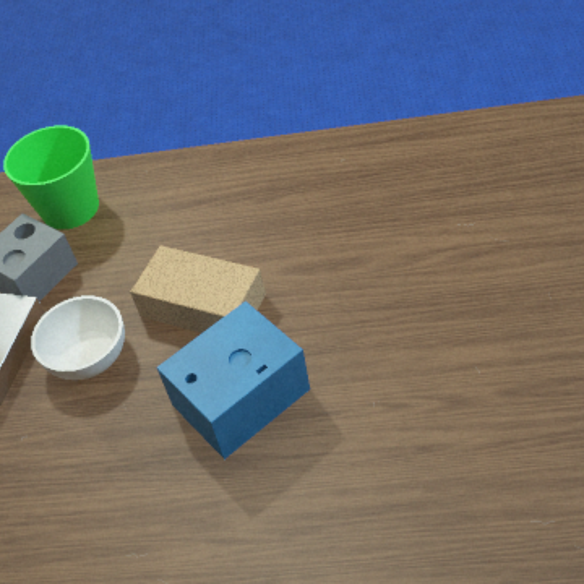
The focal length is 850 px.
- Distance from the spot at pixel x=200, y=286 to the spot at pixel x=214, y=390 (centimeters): 13.3
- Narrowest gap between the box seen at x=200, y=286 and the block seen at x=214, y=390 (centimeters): 0.8
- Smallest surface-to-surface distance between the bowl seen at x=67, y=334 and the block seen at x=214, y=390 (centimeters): 6.5
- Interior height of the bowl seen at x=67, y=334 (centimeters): 3.2
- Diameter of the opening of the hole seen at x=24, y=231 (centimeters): 2.2
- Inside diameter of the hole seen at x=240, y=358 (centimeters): 1.9
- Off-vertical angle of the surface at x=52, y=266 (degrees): 0
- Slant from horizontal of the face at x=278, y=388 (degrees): 90
